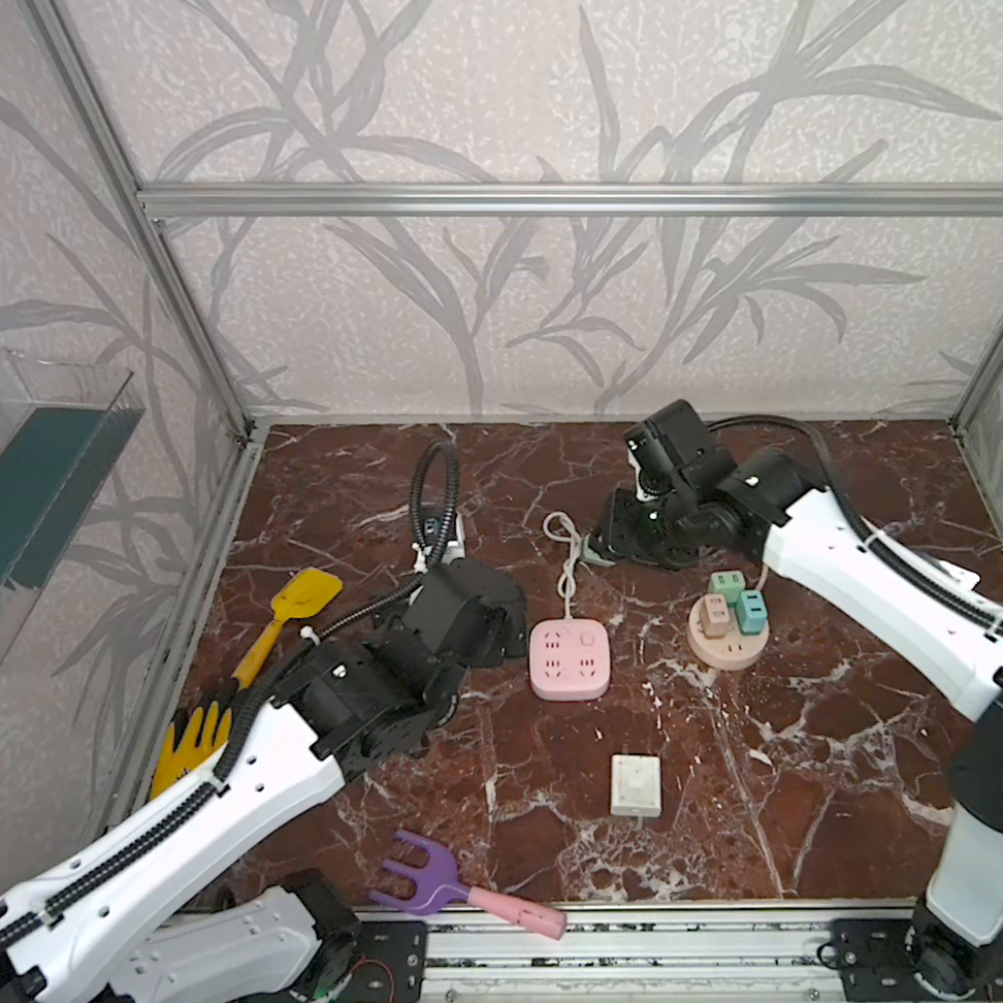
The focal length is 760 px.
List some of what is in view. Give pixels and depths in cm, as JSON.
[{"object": "white USB charger plug", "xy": [635, 783], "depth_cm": 84.4}, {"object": "aluminium frame", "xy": [158, 203], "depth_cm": 95.7}, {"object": "purple pink garden fork", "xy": [438, 891], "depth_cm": 78.0}, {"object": "yellow toy shovel", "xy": [296, 597], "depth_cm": 101.5}]
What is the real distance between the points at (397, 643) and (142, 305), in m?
0.746
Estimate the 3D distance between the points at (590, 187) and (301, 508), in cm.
61.9
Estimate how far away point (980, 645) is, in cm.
48.1
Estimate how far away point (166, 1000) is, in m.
0.504
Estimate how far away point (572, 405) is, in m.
1.255
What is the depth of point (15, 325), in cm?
79.4
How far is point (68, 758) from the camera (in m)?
0.869
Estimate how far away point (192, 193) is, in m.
0.961
